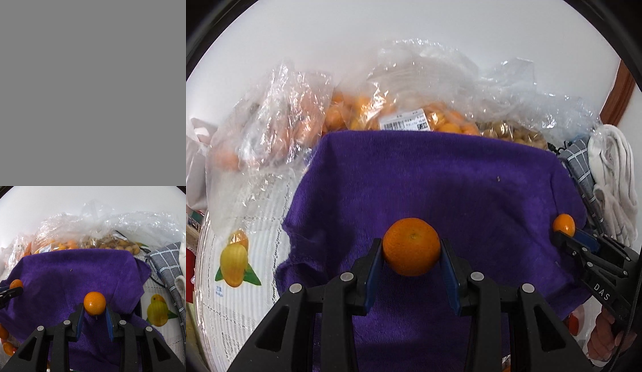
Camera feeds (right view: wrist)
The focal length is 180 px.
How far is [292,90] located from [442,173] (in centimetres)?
20.9

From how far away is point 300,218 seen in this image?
10.7cm

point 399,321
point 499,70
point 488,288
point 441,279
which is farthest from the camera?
point 499,70

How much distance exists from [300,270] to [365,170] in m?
0.112

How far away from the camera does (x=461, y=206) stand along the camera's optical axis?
0.550 ft

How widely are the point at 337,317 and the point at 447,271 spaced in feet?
0.196

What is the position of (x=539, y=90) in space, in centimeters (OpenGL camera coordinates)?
(20.0, 16.9, -18.0)

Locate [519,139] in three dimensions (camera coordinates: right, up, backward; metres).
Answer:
(0.170, 0.093, -0.226)

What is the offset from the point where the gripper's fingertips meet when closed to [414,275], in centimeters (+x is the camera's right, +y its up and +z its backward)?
(0.2, -1.5, 2.3)

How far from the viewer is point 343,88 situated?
0.187 meters

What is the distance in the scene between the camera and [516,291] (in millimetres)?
66

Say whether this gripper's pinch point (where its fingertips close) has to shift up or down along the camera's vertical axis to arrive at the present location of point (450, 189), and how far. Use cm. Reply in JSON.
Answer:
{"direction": "up", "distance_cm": 4.4}

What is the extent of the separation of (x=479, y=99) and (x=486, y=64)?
0.058 m

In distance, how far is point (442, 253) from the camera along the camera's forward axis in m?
0.103

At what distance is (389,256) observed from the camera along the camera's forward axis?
0.105 meters

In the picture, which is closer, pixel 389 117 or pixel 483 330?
pixel 483 330

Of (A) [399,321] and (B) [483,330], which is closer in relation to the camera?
(B) [483,330]

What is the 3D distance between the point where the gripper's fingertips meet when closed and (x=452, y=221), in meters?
0.048

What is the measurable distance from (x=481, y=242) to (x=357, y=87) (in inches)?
8.92

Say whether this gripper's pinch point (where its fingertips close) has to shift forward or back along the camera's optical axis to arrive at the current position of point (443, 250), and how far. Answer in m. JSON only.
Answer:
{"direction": "back", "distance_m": 0.028}

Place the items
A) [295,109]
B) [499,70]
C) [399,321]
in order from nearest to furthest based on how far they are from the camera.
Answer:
1. [399,321]
2. [295,109]
3. [499,70]

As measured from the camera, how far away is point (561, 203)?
0.595 feet

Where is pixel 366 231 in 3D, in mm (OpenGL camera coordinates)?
(-39, -28, -143)

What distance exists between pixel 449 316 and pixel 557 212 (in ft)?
0.649

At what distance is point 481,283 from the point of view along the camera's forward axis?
70 mm

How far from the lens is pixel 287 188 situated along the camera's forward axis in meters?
0.159

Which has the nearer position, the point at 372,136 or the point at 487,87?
the point at 372,136
